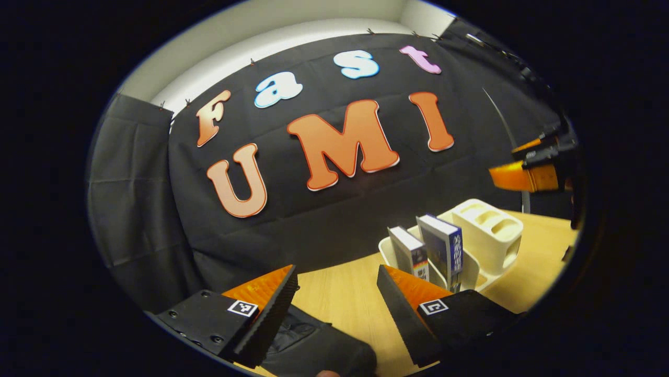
(1) Distance of the point at (x=390, y=119) from the lens in cm?
Solution: around 55.2 centimeters
(2) Let me know the depth of the point at (x=380, y=217). (in cm)
Solution: around 66.9 centimeters
(3) How far is the point at (x=390, y=119) away from the point at (x=250, y=239) in cm?
Solution: around 84.1 centimeters
(4) Let me know whether the point at (x=407, y=195) is farther from the camera than 41 centimeters. (yes/no)
Solution: yes
